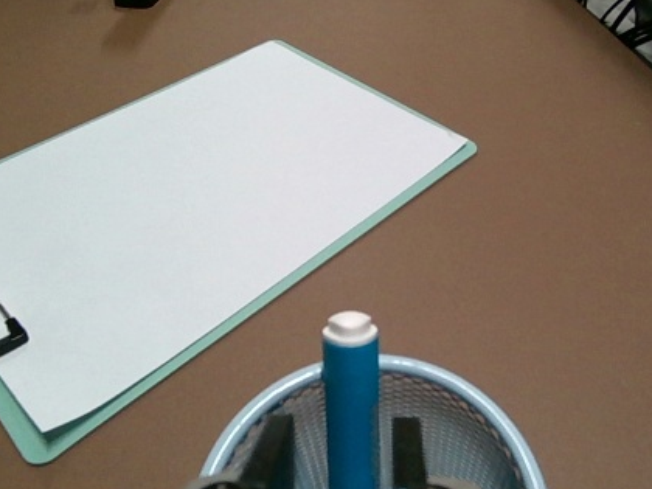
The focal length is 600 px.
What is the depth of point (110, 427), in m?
0.27
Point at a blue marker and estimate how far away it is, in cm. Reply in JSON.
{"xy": [351, 468], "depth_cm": 13.4}
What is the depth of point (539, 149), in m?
0.41
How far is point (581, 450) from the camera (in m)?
0.26
